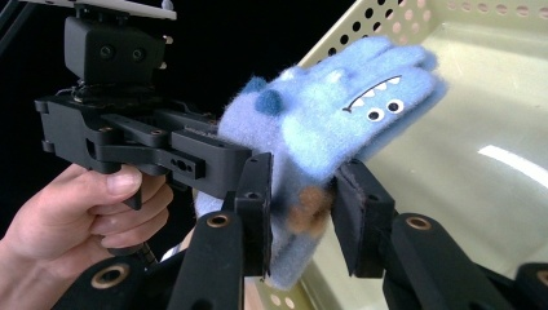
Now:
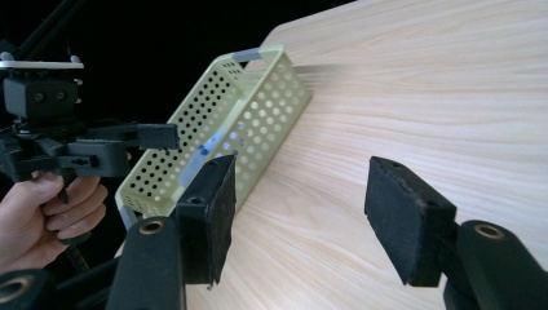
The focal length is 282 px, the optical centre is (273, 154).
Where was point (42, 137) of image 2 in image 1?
moved
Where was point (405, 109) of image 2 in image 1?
out of view
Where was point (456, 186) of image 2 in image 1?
out of view
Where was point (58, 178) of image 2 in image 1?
moved
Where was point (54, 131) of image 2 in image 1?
moved
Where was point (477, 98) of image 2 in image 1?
out of view
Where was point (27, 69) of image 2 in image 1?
moved
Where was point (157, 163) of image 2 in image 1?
hidden
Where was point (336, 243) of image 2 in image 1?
out of view
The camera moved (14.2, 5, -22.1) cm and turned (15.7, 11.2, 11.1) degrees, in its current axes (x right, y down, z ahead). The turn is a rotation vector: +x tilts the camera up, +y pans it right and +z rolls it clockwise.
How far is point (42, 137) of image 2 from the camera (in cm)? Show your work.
Match in image 1: it moved, so can't triangulate
Depth ≈ 22.4 cm
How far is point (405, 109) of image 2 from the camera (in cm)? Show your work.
Match in image 1: out of view, so can't triangulate
Depth ≈ 28.2 cm
